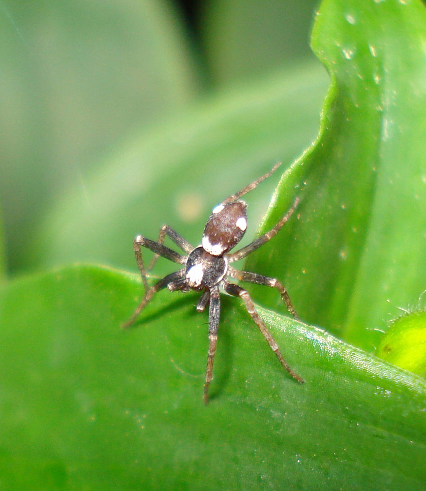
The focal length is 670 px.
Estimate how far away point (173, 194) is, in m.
0.05
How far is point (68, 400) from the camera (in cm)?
3.2
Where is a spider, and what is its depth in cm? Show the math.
Pixel: (215, 269)
Endpoints: (207, 401), (213, 210)
Span in the image = √((213 - 207)² + (401 - 210)²) = 191 px
Actual span ≈ 1.1 cm
Distance = focal length × actual span / span in the image = 670 × 1.1 / 191 = 3.9 cm
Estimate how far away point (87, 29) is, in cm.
5.6
